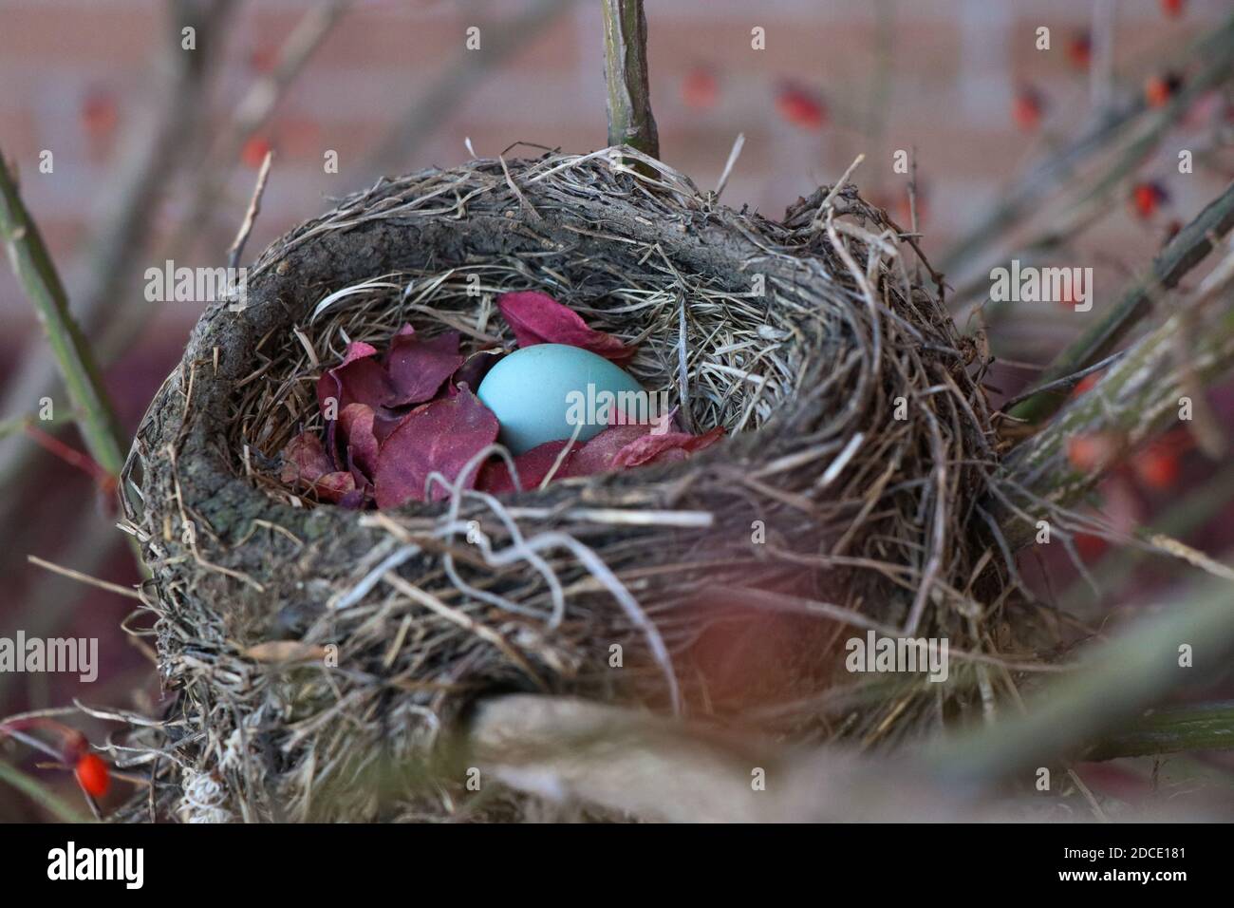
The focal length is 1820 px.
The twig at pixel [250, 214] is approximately 2 millimetres in width.
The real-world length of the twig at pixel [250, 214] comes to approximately 20 millimetres.
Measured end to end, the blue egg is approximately 27 millimetres.
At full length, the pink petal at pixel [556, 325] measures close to 26 millimetres.
